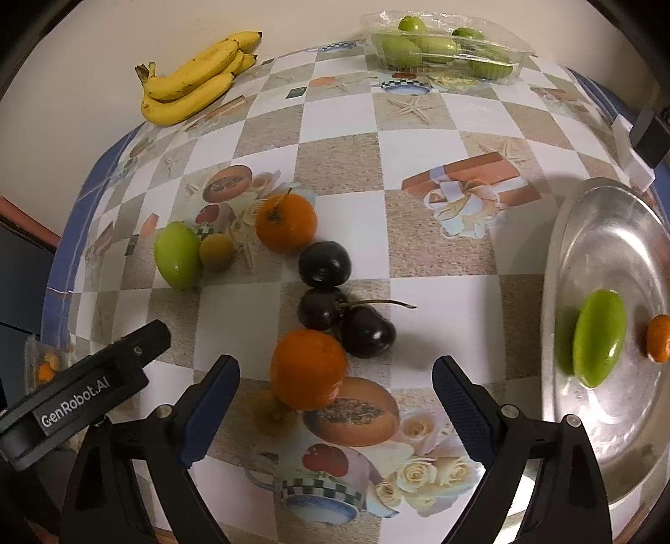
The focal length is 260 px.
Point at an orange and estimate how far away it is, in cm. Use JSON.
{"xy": [307, 368], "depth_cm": 10.7}
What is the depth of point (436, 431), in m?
0.11
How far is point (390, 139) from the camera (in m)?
0.17
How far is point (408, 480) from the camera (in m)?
0.11
